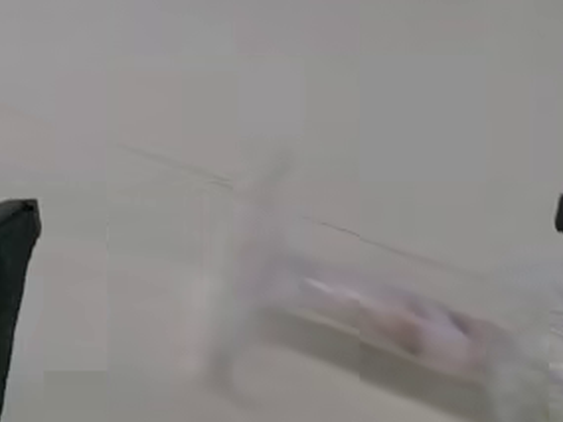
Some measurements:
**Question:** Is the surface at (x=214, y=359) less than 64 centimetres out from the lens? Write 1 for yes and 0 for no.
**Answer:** 1

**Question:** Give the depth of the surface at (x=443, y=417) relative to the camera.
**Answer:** The depth of the surface at (x=443, y=417) is 26.2 centimetres.

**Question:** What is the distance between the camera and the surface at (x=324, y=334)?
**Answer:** Seen from the camera, the surface at (x=324, y=334) lies at a depth of 27.4 centimetres.

